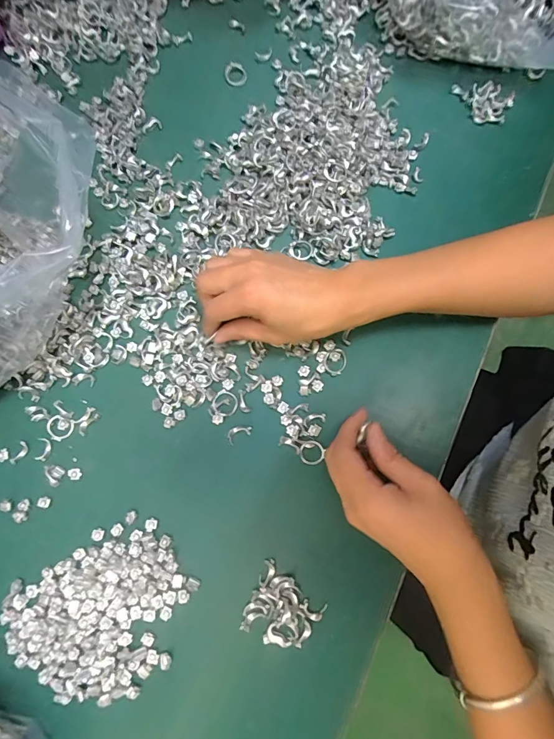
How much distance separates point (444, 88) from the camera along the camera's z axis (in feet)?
1.303

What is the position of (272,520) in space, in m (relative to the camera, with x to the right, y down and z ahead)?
(-0.003, 0.120, 0.313)

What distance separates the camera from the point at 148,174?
0.380 m

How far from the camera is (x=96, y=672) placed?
0.285 metres

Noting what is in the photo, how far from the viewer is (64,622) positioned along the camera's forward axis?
294 mm

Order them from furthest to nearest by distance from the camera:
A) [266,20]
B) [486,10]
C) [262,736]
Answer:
[266,20] > [486,10] > [262,736]

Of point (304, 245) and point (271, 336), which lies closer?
point (271, 336)

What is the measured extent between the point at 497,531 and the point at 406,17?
0.484 metres

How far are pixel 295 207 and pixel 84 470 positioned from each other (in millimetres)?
296

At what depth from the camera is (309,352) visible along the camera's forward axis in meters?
0.340

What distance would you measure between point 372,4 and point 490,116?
7.24 inches

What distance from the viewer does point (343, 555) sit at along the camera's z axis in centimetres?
30.2

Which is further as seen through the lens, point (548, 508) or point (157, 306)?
point (157, 306)

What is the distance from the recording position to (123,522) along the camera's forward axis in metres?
0.314

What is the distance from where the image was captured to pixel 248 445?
0.323 metres

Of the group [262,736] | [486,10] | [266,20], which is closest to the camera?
[262,736]

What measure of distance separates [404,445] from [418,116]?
0.320 metres

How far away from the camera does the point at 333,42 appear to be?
0.411 metres

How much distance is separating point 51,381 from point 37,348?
30 mm

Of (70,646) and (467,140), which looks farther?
(467,140)

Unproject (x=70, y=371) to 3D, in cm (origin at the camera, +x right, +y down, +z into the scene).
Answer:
(-17.8, 0.2, 33.9)

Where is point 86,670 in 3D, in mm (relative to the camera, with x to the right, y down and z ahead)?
(-139, 219, 286)

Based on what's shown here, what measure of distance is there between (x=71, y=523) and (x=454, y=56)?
1.843 ft
